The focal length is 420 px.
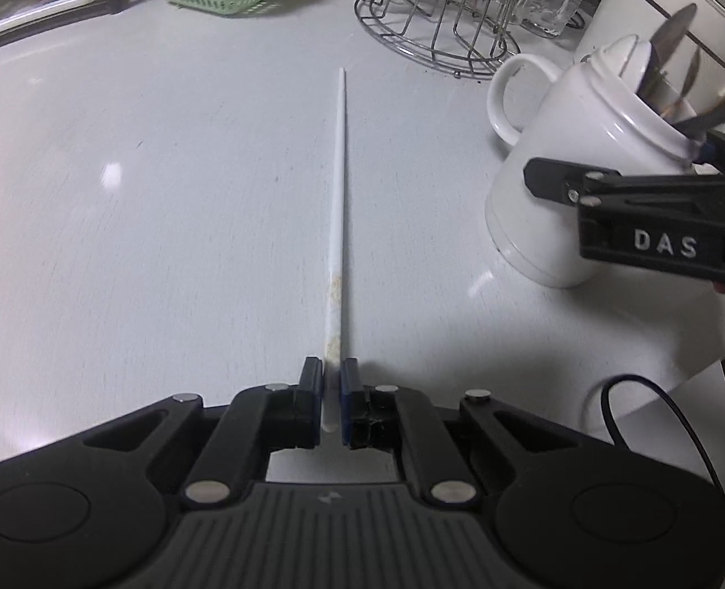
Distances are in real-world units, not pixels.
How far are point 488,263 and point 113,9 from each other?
39.9cm

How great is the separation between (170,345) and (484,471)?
152 millimetres

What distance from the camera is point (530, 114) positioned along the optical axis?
0.312 meters

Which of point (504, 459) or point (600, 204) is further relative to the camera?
point (600, 204)

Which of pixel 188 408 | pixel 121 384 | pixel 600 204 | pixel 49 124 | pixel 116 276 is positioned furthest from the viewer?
pixel 49 124

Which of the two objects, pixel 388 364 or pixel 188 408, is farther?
pixel 388 364

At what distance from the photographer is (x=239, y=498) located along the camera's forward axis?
0.196 feet

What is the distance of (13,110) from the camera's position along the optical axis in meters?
0.216

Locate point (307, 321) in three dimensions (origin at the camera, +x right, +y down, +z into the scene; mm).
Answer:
(-26, 13, 199)

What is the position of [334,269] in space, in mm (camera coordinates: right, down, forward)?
(-14, -12, 210)

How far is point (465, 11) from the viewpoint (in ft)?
1.176

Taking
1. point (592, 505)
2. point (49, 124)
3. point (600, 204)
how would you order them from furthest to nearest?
point (49, 124) → point (600, 204) → point (592, 505)

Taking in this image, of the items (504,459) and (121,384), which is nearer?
(504,459)

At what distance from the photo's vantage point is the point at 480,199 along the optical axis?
25.5cm

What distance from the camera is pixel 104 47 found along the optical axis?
0.852 feet

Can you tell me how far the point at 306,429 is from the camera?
0.101m

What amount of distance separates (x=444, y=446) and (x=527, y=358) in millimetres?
156

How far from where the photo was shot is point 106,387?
0.164m

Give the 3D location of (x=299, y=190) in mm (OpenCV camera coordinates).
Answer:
(-35, -59, 231)

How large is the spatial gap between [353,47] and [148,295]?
257mm

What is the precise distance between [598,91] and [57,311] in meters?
0.275

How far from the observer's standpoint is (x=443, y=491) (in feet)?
0.207

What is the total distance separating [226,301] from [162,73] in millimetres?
195
